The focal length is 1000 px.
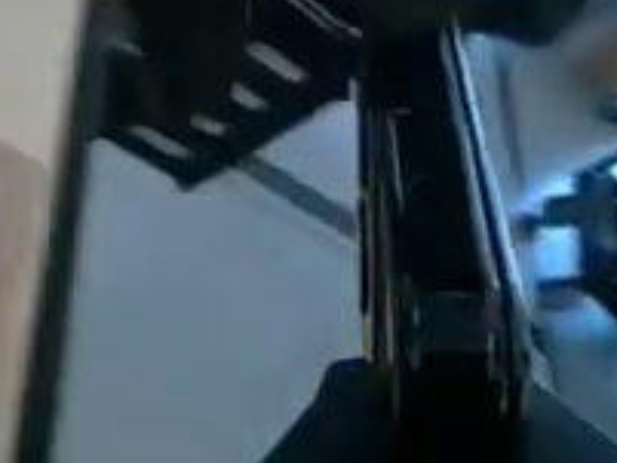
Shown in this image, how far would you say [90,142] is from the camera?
52.1 cm

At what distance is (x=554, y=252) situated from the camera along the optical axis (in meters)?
2.73

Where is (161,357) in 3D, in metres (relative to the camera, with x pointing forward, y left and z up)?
(1.613, 0.237, -0.204)

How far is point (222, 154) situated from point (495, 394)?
71.9 centimetres

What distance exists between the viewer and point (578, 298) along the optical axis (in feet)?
8.85

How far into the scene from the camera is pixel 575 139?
316.4 cm

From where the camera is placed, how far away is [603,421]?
2746 mm

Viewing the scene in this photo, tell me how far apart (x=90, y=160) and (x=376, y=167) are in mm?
437

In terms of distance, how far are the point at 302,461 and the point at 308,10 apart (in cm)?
63.8

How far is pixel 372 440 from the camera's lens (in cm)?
8.4

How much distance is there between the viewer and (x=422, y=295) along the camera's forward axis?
0.281 feet

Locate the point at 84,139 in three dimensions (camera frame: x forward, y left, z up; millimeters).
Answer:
(518, 115, 47)

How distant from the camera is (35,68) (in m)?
0.51

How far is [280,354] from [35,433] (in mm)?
1411

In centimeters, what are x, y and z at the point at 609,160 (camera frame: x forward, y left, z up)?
(288.2, -88.2, 20.6)

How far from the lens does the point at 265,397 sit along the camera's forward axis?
1.75m
